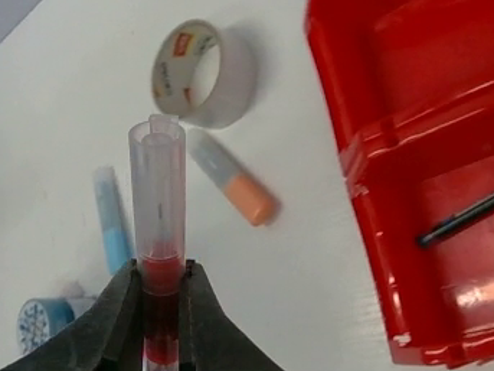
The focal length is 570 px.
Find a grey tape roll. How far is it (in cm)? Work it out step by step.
Pixel: (228, 100)
Edge pixels: (188, 122), (220, 31)
Size in pixels = √((220 - 188)² + (122 - 31)²) = 96 px
True size ≈ 7.7 cm
Depth = focal length × true size / size in pixels = 570 × 7.7 / 96 = 45.7 cm
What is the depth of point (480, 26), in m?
0.35
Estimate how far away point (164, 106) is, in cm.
49.4
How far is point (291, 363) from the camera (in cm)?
42.3
